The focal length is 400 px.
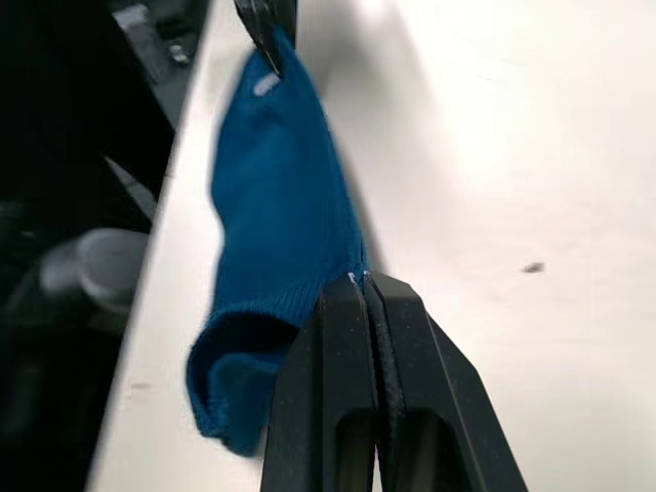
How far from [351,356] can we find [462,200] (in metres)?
0.122

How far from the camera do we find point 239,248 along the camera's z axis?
168 mm

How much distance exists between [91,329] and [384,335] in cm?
33.8

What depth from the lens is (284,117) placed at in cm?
19.3

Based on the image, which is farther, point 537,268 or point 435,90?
point 435,90

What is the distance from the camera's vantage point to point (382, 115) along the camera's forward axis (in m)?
0.202

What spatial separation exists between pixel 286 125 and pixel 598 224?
13.9cm

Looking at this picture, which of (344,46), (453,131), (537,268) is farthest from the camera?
(344,46)

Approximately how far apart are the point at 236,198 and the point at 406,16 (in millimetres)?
160

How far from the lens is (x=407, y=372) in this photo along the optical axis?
61 mm

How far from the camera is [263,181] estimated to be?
181mm

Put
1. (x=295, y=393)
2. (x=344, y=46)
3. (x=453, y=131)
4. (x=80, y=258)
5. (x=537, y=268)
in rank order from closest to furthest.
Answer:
(x=295, y=393), (x=537, y=268), (x=453, y=131), (x=344, y=46), (x=80, y=258)

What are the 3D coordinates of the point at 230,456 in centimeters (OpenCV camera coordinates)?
(-3.2, 7.0, 13.1)

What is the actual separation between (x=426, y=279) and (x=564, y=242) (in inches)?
2.14

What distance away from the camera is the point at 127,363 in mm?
160

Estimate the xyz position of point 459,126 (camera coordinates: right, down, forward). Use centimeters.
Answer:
(6.3, -5.6, 18.8)

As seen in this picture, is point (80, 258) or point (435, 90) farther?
point (80, 258)

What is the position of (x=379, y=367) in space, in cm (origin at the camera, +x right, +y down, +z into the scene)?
(0.9, 2.0, 6.5)

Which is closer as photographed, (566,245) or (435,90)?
(566,245)

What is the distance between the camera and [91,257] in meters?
0.322

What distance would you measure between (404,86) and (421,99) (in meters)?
0.014

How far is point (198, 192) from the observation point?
8.04 inches

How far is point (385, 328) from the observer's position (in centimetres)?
6.9
